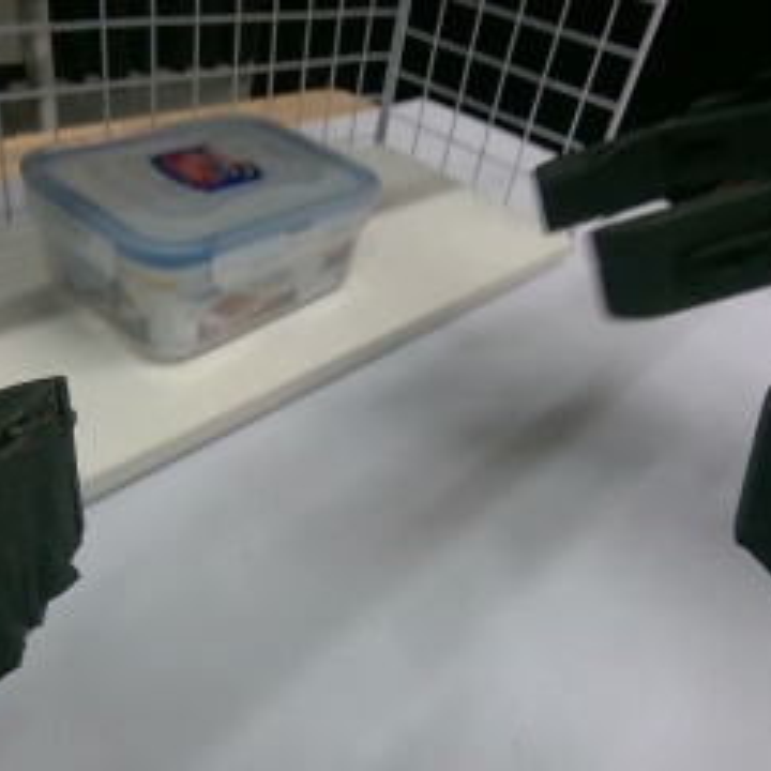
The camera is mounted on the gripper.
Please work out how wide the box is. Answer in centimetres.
About 12.8 centimetres.
